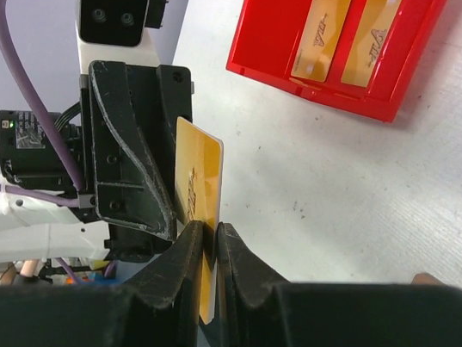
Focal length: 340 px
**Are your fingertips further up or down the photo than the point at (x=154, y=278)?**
up

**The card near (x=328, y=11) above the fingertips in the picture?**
yes

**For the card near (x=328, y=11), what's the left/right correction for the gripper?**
right by 11.8 cm

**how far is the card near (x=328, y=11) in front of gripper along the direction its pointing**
28.0 cm

